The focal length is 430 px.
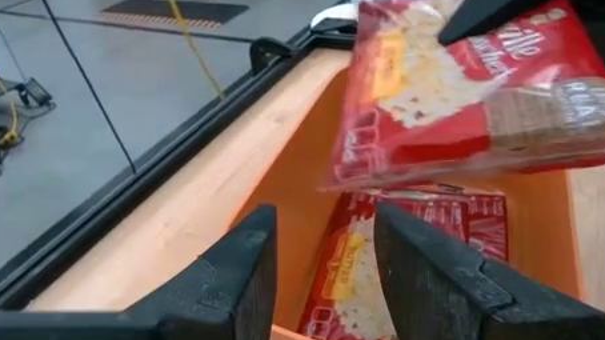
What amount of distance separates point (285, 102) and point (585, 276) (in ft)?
1.239

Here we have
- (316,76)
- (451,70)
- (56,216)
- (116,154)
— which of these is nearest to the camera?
(451,70)

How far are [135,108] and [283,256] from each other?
2.276 metres

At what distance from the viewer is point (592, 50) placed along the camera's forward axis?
171 millimetres

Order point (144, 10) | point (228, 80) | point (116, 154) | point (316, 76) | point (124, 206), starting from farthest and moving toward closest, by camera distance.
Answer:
point (144, 10), point (228, 80), point (116, 154), point (316, 76), point (124, 206)

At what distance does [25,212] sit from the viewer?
1.713 meters

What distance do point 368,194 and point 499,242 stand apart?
0.359 ft

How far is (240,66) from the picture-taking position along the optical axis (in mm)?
2640

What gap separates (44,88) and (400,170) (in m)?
3.044

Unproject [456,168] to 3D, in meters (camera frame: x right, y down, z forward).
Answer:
(0.056, -0.001, 0.161)

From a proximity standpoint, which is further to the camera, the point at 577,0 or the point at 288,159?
the point at 288,159

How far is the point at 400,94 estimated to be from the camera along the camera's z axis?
0.191m

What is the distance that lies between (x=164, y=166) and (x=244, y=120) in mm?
128

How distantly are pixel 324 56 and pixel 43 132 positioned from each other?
2092mm

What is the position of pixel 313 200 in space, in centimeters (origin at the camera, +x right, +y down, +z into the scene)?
(0.8, 2.4, 34.0)

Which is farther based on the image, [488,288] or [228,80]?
[228,80]

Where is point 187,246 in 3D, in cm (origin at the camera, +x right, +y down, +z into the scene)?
(-10.4, 6.8, 38.6)

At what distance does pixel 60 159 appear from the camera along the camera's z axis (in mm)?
2004

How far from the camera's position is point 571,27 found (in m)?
0.182

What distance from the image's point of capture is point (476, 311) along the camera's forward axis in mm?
61

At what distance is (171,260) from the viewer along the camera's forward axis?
0.373 meters

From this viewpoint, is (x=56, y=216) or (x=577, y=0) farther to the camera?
(x=56, y=216)

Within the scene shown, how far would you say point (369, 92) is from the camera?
200 mm
